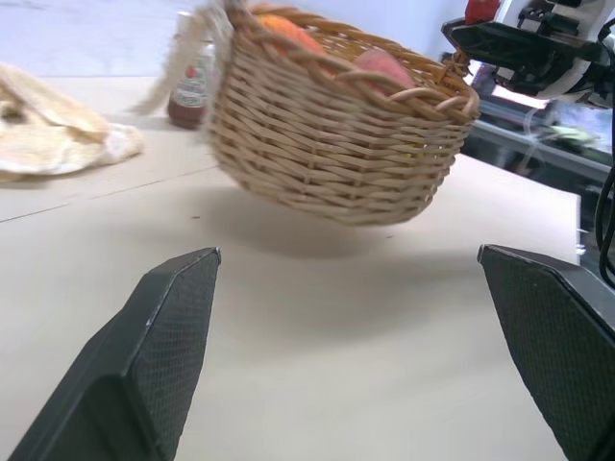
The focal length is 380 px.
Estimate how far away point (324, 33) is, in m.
0.336
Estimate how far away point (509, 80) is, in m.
0.272
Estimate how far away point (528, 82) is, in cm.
26.8
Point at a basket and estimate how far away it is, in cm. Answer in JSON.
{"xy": [325, 138], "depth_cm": 22.6}
